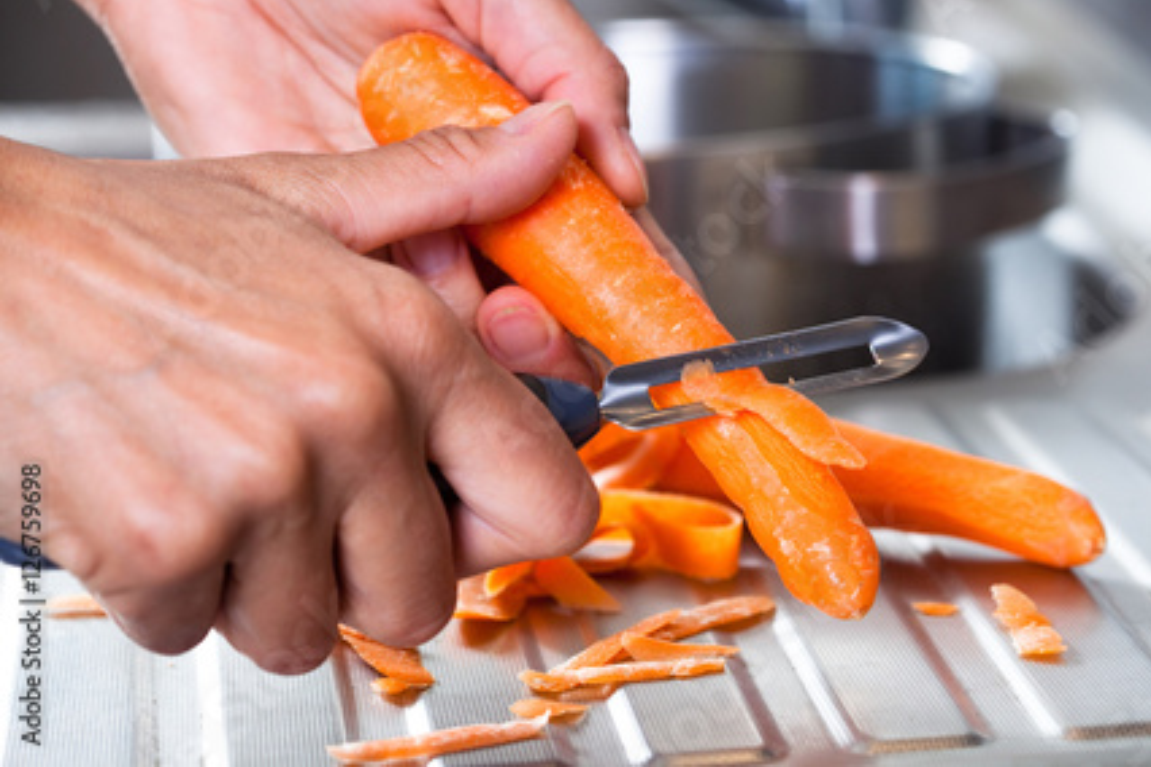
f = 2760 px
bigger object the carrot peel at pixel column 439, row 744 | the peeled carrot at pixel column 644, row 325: the peeled carrot
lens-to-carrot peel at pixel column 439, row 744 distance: 574 millimetres
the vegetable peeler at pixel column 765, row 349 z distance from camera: 590 millimetres
